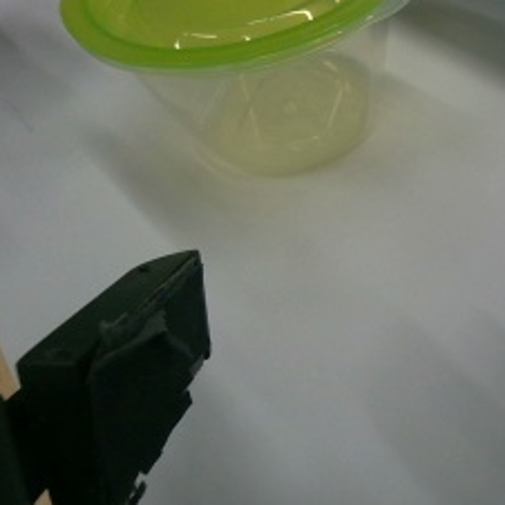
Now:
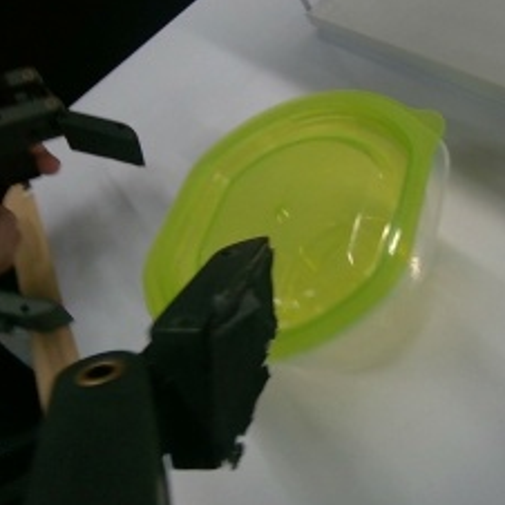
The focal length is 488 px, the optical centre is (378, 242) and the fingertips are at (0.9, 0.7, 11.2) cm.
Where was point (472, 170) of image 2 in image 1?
[419, 21]
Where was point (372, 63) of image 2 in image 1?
out of view
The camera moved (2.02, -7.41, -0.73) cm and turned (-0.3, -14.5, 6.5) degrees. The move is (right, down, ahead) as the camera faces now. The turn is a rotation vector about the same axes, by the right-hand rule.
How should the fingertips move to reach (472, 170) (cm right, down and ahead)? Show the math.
In image 1: (419, 21)
Lens distortion: small
Without the rotation = (419, 21) rotated by (0.3, 14.5, -6.5) degrees = (521, -4)
Parallax in y = -4 − 170 = -174 px
Pixels from centre = -4 − 242 = -246 px
Depth = (focal length × move down − pixels from centre × move ahead) / parallax = (488 × (-7.41) − (-246) × (-0.73)) / (-174) = (-3616.08 − 179.58) / (-174) = -3795.66 / (-174) = 21.8 cm
Right of the camera = (x − centre x) × depth / focal length = (472 − 378) × 21.8 / 488 = 4.2 cm
Down from the camera = (y − centre y) × depth / focal length = (170 − 242) × 21.8 / 488 = -3.2 cm
Offset = (right, down, depth) − fingertips = (4.2, -3.2, 21.8) − (0.9, 0.7, 11.2) = (3.3, -3.9, 10.6) cm
If I closed now, would that point be between the fingertips? no
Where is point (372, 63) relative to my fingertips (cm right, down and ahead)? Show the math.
In image 1: out of view, so can't triangulate
Depth by eye ≈ 28.6 cm
Right of the camera = (x − centre x) × depth / focal length = (372 − 378) × 28.6 / 488 = -0.4 cm
Down from the camera = (y − centre y) × depth / focal length = (63 − 242) × 28.6 / 488 = -10.5 cm
Offset = (right, down, depth) − fingertips = (-0.4, -10.5, 28.6) − (0.9, 0.7, 11.2) = (-1.3, -11.2, 17.4) cm
If I closed now, would that point be between the fingertips? no
